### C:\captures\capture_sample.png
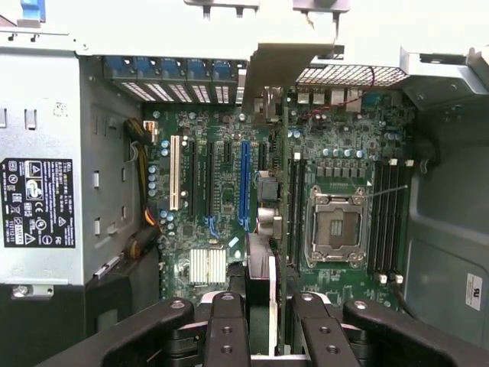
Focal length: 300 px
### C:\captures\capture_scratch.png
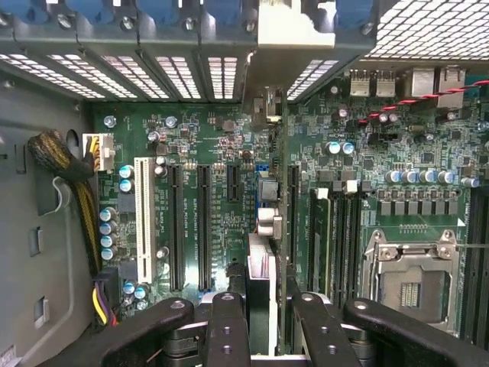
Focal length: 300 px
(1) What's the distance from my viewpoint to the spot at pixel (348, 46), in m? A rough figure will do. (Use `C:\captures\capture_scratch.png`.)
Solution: around 0.10 meters
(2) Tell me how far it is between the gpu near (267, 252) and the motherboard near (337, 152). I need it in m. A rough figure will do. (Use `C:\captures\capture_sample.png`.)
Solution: around 0.25 meters
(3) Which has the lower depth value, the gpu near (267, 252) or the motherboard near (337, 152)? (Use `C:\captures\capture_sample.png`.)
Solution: the gpu
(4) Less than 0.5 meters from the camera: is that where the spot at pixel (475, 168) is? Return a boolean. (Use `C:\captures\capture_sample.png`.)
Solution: true
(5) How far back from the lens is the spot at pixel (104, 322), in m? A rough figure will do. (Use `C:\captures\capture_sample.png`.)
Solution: around 0.24 meters
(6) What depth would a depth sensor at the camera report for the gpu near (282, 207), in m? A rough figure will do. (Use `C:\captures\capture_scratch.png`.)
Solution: around 0.13 meters
